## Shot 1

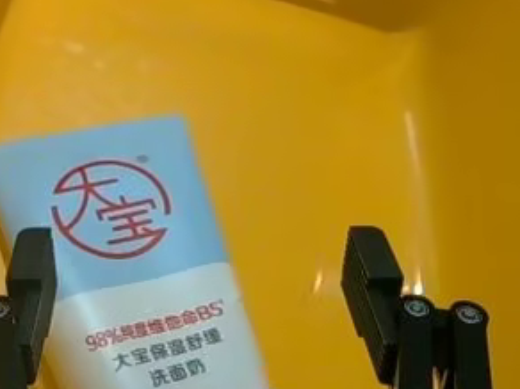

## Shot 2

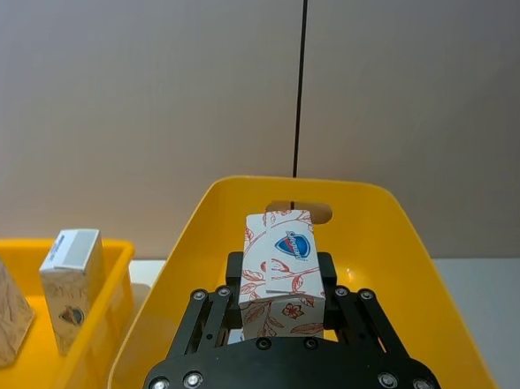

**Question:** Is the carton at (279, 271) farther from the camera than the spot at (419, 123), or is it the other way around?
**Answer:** The spot at (419, 123)

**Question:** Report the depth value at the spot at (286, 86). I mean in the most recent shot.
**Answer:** 0.365 m

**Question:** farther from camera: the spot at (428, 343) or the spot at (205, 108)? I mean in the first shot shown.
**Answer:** The spot at (205, 108)

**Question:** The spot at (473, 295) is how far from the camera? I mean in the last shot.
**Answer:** 0.414 m

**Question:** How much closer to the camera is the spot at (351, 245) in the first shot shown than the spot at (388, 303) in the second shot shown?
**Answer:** 0.178 m

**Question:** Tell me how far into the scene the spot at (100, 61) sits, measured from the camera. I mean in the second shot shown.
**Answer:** 0.349 m

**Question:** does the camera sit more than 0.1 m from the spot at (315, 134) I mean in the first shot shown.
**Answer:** Yes

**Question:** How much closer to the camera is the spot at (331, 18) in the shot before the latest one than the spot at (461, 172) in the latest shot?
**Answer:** 0.123 m

